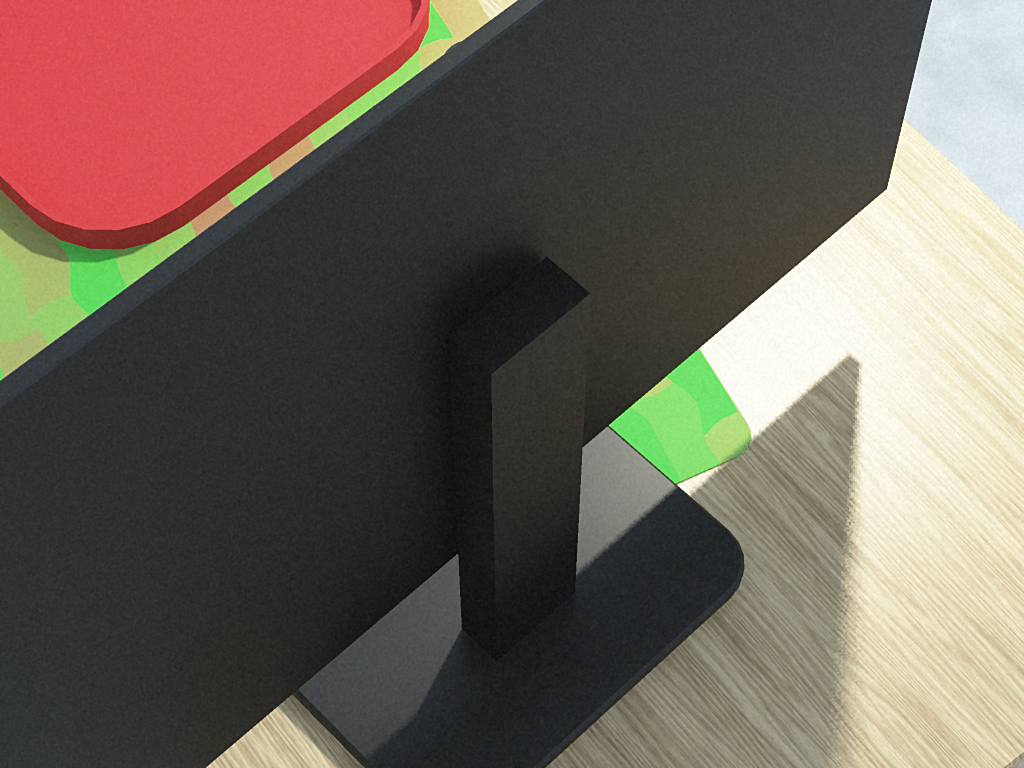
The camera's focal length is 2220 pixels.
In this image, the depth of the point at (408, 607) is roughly 111.5 cm.
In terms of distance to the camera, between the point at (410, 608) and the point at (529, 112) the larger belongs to the point at (410, 608).
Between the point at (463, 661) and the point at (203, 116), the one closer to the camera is the point at (463, 661).
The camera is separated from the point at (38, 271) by 123.5 cm.
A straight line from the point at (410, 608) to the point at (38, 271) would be 30.0 cm long.
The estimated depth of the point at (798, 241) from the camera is 110.8 cm.
